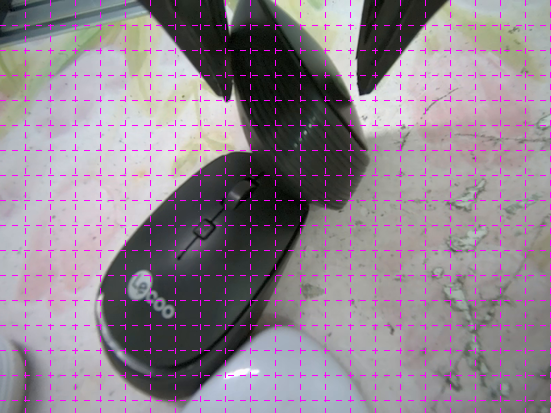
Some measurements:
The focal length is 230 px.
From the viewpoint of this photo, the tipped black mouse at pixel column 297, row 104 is 0.072 m away.
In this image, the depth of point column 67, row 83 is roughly 0.181 m.
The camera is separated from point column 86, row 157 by 0.153 m.
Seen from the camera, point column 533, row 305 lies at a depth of 0.080 m.
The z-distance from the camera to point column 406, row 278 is 0.093 m.
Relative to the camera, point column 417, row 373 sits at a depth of 0.081 m.
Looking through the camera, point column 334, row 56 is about 0.141 m away.
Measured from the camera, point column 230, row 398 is 0.073 m away.
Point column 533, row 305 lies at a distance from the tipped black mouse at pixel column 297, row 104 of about 0.113 m.
